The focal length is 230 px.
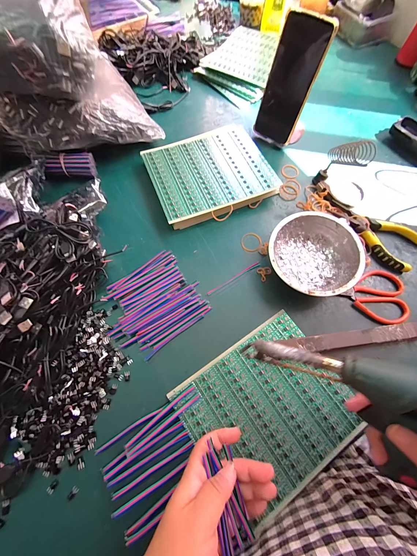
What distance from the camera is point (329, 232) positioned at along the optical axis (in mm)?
353

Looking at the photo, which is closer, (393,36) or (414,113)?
(414,113)

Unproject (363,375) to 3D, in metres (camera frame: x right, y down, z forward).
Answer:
(0.130, 0.082, 0.192)

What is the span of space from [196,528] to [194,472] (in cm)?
3.8

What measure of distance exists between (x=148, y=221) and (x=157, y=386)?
0.842ft

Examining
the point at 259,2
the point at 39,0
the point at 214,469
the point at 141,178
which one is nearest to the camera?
the point at 214,469

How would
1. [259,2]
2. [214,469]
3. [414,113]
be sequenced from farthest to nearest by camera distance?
[259,2] > [414,113] > [214,469]

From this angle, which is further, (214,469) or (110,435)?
(110,435)

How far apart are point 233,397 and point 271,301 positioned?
140mm

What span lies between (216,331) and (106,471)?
19.4cm

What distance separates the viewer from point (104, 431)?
10.60 inches

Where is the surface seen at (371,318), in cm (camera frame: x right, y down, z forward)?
(23.2, 5.7, 32.4)

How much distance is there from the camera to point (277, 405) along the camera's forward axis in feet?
0.93

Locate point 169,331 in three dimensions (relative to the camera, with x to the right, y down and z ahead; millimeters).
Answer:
(-53, 73, 314)

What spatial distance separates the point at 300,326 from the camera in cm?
32.1

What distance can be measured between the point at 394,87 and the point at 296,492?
826mm

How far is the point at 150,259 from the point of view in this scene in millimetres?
358

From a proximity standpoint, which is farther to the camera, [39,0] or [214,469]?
[39,0]

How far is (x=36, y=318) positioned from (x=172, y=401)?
0.20 m

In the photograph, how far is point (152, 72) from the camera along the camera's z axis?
0.52 m

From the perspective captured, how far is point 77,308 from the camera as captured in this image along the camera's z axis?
1.035 feet

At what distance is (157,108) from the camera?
48.2 centimetres

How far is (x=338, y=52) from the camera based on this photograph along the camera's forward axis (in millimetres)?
590
